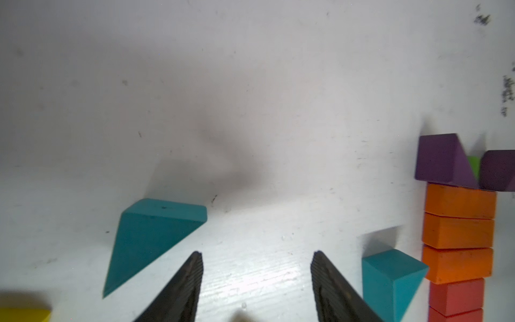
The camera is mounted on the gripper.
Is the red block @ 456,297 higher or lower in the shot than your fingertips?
Lower

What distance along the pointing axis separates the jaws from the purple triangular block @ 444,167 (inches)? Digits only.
3.1

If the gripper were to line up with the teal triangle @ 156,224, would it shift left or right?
left

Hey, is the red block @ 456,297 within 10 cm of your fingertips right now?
No

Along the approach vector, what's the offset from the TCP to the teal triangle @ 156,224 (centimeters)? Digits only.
0.5

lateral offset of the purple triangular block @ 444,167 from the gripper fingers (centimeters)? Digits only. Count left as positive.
-16.9

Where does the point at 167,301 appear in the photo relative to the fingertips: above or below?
Below

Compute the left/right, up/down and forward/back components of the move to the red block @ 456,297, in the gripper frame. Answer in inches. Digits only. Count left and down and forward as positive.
-8.0, 4.5, 1.6

